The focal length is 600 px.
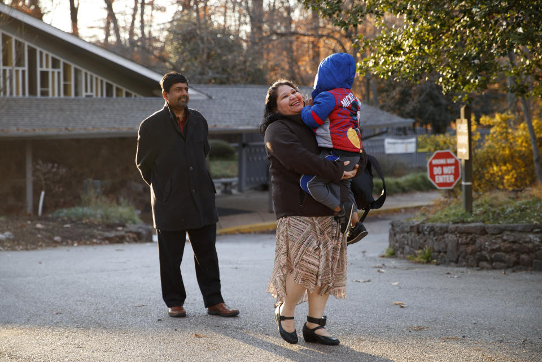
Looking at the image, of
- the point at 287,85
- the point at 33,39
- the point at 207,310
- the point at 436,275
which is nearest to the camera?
the point at 287,85

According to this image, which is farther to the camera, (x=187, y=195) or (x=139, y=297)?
(x=139, y=297)

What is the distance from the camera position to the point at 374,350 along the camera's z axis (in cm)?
396

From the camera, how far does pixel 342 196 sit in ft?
13.0

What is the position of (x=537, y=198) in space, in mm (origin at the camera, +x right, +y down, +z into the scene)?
(4025, 269, 9055)

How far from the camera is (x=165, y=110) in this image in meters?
4.87

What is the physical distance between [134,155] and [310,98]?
43.3ft

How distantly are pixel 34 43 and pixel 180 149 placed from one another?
11.5 m

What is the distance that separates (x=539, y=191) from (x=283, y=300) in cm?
689

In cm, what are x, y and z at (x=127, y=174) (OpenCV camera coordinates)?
(-395, -18, 1655)

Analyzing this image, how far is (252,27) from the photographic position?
2812 cm

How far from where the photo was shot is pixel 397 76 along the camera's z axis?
822cm

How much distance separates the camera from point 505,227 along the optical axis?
758cm

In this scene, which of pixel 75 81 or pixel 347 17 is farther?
pixel 75 81

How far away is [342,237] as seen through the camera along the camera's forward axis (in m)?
4.05

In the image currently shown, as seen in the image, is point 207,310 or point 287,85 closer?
point 287,85

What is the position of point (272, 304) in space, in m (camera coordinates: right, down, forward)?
(0.01, 1.11, 5.39)

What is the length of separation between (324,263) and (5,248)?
310 inches

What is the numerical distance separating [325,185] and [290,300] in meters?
0.83

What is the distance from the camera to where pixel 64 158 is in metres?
15.5

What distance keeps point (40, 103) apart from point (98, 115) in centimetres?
149

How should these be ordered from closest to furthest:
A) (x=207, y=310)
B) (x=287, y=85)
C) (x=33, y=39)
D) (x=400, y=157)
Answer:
(x=287, y=85) → (x=207, y=310) → (x=33, y=39) → (x=400, y=157)

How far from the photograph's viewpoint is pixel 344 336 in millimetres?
4320
